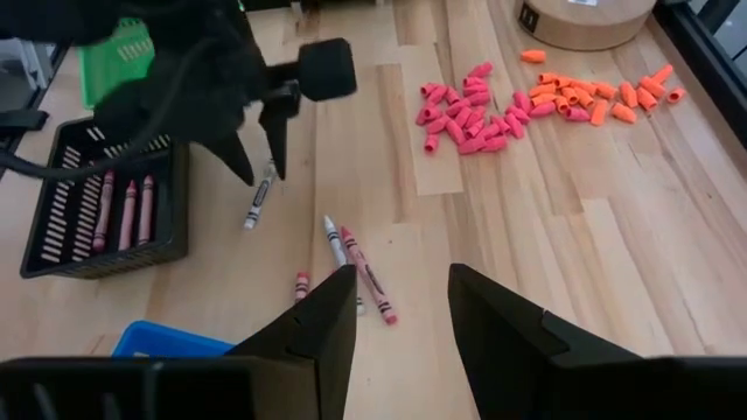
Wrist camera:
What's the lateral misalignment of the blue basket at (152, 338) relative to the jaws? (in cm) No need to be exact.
left: 15 centimetres
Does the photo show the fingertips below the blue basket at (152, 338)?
no
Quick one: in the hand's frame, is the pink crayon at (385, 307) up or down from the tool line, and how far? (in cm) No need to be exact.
down: 11 centimetres
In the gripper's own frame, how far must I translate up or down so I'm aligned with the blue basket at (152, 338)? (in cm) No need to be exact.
down: 11 centimetres
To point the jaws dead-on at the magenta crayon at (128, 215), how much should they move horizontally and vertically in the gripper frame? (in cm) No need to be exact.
left: 23 centimetres, down: 7 centimetres
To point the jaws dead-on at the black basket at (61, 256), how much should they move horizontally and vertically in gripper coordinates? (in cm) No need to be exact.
left: 26 centimetres, down: 9 centimetres
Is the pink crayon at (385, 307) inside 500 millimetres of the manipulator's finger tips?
yes
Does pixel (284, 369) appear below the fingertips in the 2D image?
yes
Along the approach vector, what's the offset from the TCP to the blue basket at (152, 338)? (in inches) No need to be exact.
4 inches
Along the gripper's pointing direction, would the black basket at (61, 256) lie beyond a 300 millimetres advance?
no
